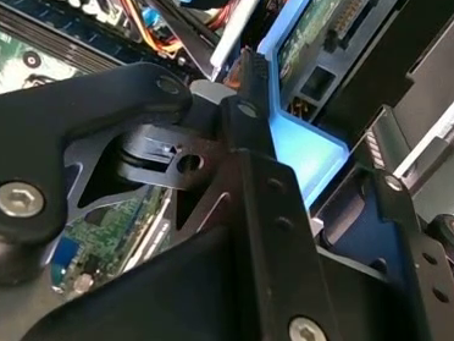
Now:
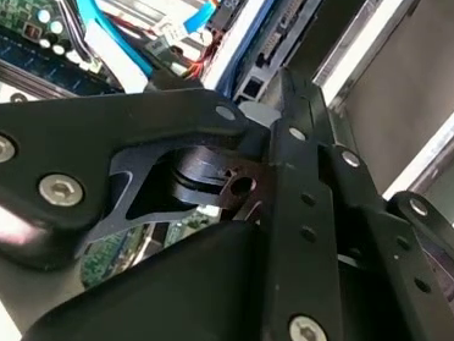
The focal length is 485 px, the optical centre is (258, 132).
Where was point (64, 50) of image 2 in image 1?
[80, 3]
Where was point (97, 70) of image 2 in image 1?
[115, 21]
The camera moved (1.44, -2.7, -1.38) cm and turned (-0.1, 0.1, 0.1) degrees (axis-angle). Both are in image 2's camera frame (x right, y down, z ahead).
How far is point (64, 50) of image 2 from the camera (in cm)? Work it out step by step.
Match in image 1: (80, 3)
Lens distortion: small
With the camera's turn undone = (80, 3) rotated by (0.1, -0.1, -0.1) degrees = (79, 2)
Shift in y = 2 - 50 = -48 px
Pixels from centre = 2 - 132 = -130 px
Depth = (focal length * move down - pixels from centre * move ahead) / shift = (485 * (-2.7) - (-130) * (-1.38)) / (-48) = (-1309.5 - 179.4) / (-48) = -1488.9 / (-48) = 31.0 cm
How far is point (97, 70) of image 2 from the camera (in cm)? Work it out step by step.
Match in image 1: (115, 21)
Lens distortion: small
With the camera's turn undone = (115, 21) rotated by (0.1, -0.1, -0.1) degrees = (114, 20)
Shift in y = 20 - 70 = -50 px
Pixels from centre = 20 - 132 = -112 px
Depth = (focal length * move down - pixels from centre * move ahead) / shift = (485 * (-2.7) - (-112) * (-1.38)) / (-50) = (-1309.5 - 154.56) / (-50) = -1464.06 / (-50) = 29.3 cm
